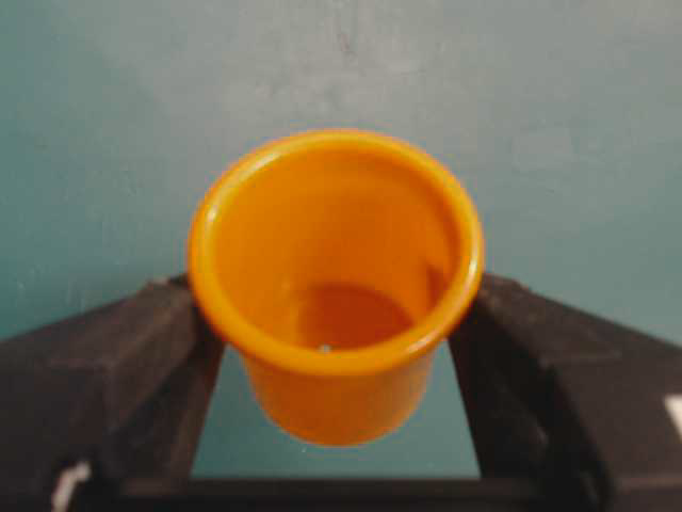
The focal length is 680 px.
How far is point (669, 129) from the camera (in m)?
0.273
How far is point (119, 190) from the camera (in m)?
0.264
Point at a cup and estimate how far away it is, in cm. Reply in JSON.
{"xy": [337, 240], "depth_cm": 15.7}
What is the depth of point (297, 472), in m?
0.214
